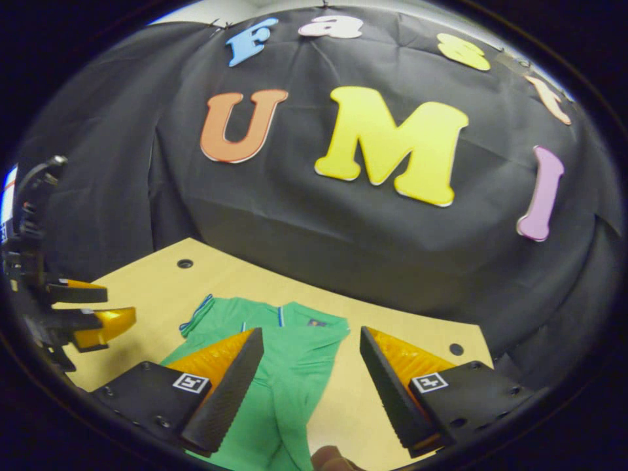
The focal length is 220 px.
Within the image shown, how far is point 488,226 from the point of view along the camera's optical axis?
0.402 metres

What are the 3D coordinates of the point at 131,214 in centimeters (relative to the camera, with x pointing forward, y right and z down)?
(58.2, -71.6, -10.3)

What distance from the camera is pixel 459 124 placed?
14.13 inches

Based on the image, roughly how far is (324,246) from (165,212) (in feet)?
2.190

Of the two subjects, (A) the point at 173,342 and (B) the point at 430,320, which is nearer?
(A) the point at 173,342

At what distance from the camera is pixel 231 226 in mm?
640

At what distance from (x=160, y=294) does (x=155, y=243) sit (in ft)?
1.562

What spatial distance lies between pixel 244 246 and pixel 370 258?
0.393 metres

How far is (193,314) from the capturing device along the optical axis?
35.7 centimetres

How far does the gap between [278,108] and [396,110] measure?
12.88 inches

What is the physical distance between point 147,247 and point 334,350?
2.686 ft

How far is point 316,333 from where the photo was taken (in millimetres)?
416

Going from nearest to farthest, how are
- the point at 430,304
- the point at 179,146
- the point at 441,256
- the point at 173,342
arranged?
1. the point at 173,342
2. the point at 441,256
3. the point at 430,304
4. the point at 179,146

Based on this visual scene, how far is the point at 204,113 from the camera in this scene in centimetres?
54.3

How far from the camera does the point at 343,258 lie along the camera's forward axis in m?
0.562

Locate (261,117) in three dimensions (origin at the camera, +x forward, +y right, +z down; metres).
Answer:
(0.513, -0.151, -0.397)

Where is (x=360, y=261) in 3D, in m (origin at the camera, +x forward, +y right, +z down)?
(0.552, 0.125, 0.081)

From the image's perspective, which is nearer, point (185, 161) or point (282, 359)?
point (282, 359)

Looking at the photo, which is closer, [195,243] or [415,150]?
[415,150]

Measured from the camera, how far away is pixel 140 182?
0.600 meters

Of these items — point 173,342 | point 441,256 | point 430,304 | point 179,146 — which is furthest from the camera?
point 179,146

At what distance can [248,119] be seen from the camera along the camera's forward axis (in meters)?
0.524

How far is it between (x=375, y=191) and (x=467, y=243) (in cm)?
28.9
